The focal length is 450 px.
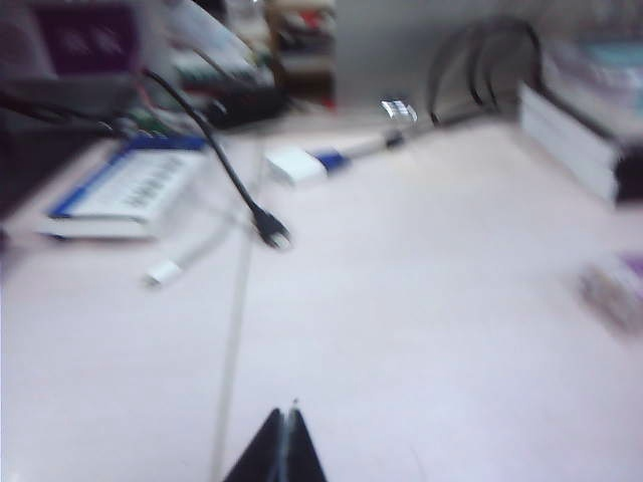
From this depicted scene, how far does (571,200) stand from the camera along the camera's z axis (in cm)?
42.2

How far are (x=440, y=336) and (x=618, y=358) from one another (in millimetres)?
102

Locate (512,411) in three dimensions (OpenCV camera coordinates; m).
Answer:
(0.097, 0.090, 0.244)

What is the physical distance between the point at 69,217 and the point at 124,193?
4.9 centimetres

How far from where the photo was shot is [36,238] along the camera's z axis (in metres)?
0.405

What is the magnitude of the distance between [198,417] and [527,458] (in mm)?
170

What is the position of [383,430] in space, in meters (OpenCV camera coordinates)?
(0.028, 0.098, 0.238)

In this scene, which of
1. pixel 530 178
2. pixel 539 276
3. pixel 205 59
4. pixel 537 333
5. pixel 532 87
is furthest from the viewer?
pixel 205 59

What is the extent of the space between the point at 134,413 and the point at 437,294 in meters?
0.205

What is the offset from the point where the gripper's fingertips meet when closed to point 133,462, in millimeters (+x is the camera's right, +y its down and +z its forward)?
(-89, 72, 135)

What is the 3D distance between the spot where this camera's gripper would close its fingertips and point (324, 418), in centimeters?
16.0

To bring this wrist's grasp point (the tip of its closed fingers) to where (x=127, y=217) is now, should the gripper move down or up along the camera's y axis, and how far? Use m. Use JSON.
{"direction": "up", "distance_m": 0.059}

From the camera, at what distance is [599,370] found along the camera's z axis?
0.863 ft

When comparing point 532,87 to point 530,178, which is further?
point 532,87

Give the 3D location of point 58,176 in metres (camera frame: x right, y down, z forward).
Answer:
(-0.301, -0.073, 0.509)

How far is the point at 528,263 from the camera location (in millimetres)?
347

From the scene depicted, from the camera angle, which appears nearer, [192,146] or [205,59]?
[192,146]

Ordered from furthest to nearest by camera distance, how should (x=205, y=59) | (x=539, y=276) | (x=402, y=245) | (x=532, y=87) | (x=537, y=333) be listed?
1. (x=205, y=59)
2. (x=532, y=87)
3. (x=402, y=245)
4. (x=539, y=276)
5. (x=537, y=333)

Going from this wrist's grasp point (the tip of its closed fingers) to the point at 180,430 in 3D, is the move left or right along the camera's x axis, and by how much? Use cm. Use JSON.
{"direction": "left", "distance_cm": 7.0}

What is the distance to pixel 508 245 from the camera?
36.8 centimetres

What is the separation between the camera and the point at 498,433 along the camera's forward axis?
233 millimetres

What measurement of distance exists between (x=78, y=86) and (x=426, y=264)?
1.586 ft

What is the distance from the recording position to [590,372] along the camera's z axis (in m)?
0.262

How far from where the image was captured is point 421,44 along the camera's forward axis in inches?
22.63

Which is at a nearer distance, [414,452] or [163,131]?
[414,452]

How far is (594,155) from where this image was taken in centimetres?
43.0

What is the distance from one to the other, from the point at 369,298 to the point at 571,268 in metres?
0.154
